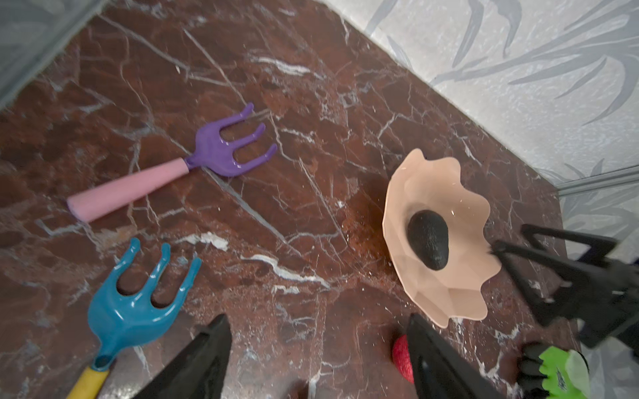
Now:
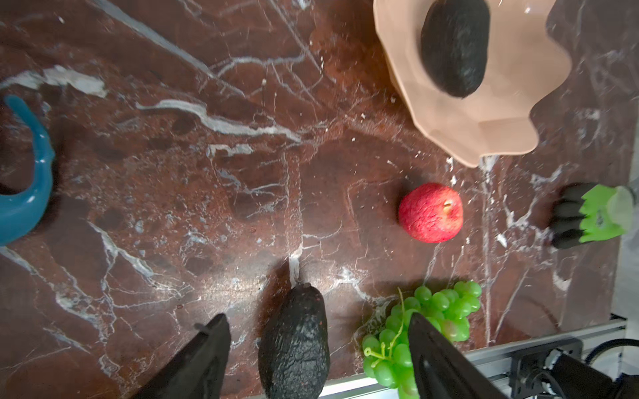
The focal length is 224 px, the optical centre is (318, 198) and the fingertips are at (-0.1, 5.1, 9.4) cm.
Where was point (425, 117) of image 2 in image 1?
[411, 281]
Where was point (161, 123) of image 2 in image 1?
[251, 268]
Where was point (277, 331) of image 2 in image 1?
out of view
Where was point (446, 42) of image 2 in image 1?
[423, 239]
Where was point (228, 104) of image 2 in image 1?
[290, 259]
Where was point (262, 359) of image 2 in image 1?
out of view
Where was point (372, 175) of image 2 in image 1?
[374, 318]
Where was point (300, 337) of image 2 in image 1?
out of view
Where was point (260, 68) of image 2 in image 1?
[312, 239]
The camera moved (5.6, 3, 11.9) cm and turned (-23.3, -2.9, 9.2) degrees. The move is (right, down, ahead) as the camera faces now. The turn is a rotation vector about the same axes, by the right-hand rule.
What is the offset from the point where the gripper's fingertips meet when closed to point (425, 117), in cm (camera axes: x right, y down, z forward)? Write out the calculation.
Match in image 1: (411, 281)
Lens distortion: small, but non-square pixels can throw off triangulation
Depth by eye ≈ 23.1 cm
Right of the camera ≈ 11.1 cm
Down from the camera ≈ -7.9 cm
From the fingertips = (right, down, depth) - fingertips = (11.1, -7.9, 23.1) - (-0.1, 5.1, 9.4) = (11.2, -13.0, 13.7) cm
If I closed now, would that point be between the fingertips? no
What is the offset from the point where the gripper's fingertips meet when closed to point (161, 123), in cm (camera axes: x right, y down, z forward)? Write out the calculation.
Match in image 1: (251, 268)
Lens distortion: small
Corrected for the turn = (251, 268) rotated by (23.3, 2.9, -9.2) degrees = (270, 183)
Shift in x = 270 - 161 = 109 px
Pixels from centre = 270 - 318 = -48 px
Depth = (focal length × move right - pixels from centre × move ahead) / shift = (224 × 5.6 - (-48) × 11.9) / 109 = (1254.4 - (-571.2)) / 109 = 1825.6 / 109 = 16.7 cm
Right of the camera ≈ -11.7 cm
Down from the camera ≈ -5.3 cm
From the fingertips = (right, down, depth) - fingertips = (-11.7, -5.3, 16.7) - (-0.1, 5.1, 9.4) = (-11.6, -10.4, 7.3) cm
If I closed now, would that point be between the fingertips? no
